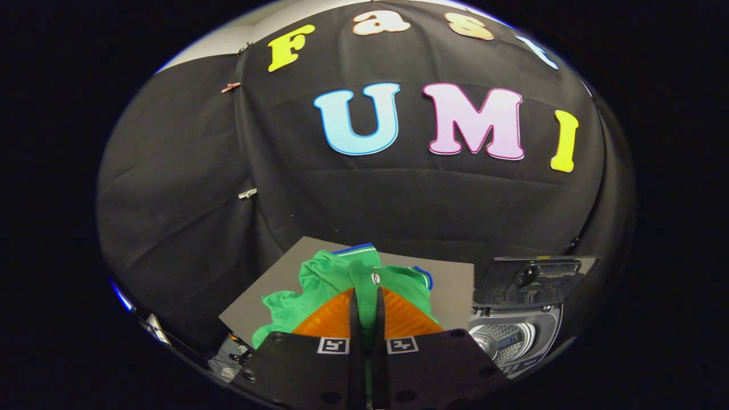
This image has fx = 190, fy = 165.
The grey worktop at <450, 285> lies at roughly 10.3 inches from the camera.
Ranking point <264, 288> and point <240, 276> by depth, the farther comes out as point <240, 276>.
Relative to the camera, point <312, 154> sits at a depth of 28.7 inches.
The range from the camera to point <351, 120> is 23.9 inches.
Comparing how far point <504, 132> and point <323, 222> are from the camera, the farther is point <323, 222>.
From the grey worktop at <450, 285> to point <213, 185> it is 38.9 inches.
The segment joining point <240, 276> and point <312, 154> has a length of 33.3 inches.
